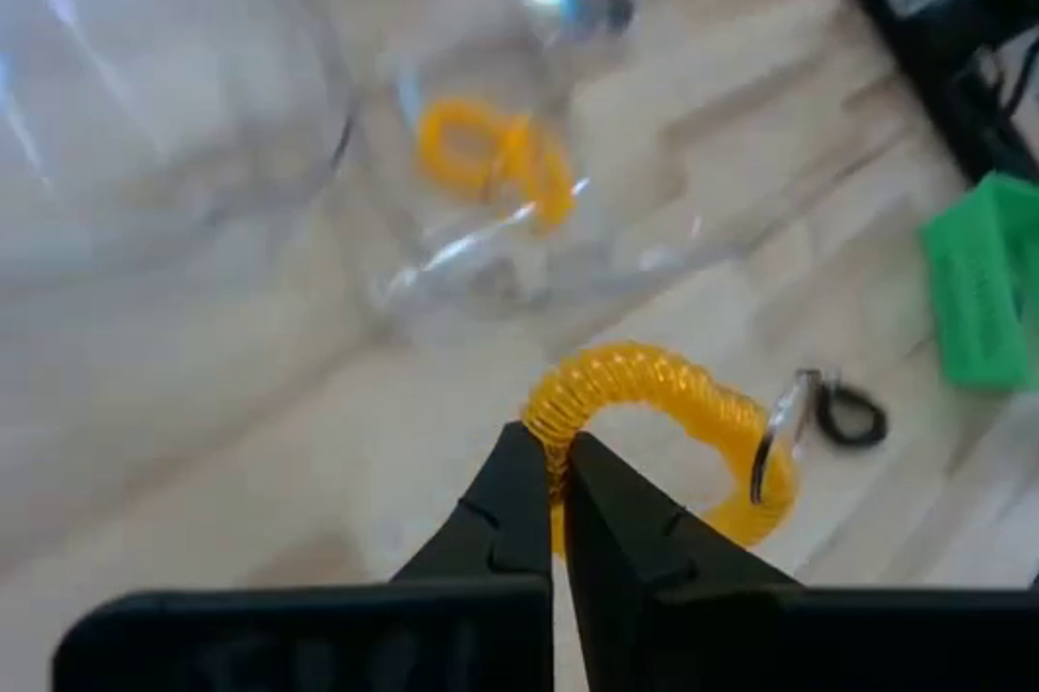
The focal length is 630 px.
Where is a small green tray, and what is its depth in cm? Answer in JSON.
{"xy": [997, 232], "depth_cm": 42.5}
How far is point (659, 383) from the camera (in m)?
0.103
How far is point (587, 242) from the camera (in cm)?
35.7
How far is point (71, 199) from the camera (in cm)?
25.9
